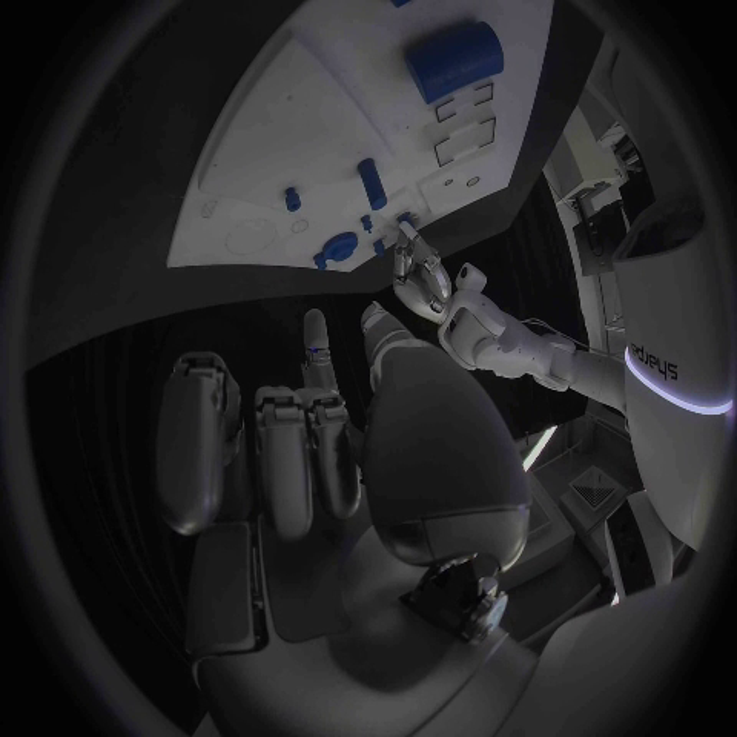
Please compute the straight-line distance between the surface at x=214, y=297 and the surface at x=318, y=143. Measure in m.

I'd say 0.279m.

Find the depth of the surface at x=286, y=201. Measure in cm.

Its depth is about 15.3cm.

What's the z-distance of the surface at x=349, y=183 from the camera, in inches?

6.9in from the camera.

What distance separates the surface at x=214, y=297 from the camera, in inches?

Its depth is about 11.3in.

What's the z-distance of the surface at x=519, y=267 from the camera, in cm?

Approximately 100.6cm.

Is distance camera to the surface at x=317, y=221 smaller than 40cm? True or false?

True

